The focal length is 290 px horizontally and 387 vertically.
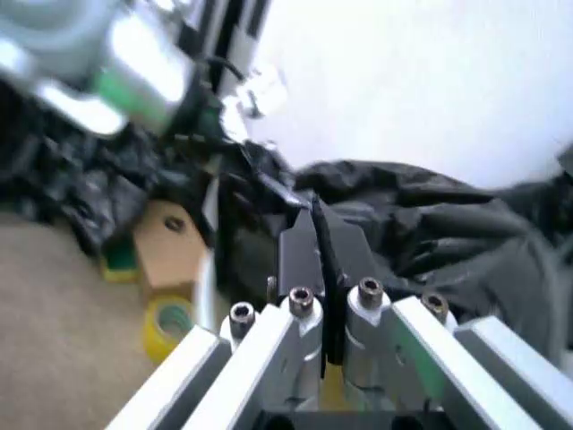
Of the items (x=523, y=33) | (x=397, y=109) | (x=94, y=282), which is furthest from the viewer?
(x=94, y=282)

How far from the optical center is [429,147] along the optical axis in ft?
1.54

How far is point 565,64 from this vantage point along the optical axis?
359 millimetres

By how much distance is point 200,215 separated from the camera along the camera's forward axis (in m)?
0.97

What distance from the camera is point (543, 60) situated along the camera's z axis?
374 millimetres

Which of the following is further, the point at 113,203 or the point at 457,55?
the point at 113,203

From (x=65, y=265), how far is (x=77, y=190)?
0.464 feet

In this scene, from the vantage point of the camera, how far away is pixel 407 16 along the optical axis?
19.97 inches

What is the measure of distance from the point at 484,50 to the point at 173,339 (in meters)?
0.68

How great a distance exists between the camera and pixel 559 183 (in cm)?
33.2

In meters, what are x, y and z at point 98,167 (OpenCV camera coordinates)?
(-0.474, -0.096, 0.743)

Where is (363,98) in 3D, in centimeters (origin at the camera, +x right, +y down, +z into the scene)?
(16.0, -17.3, 56.1)

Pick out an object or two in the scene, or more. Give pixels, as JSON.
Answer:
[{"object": "garbage bag", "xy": [421, 216]}]

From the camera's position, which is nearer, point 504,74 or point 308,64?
point 504,74

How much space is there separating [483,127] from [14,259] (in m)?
0.88

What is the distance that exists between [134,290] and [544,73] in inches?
31.60

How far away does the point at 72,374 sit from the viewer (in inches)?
19.79

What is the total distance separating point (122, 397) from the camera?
0.52m
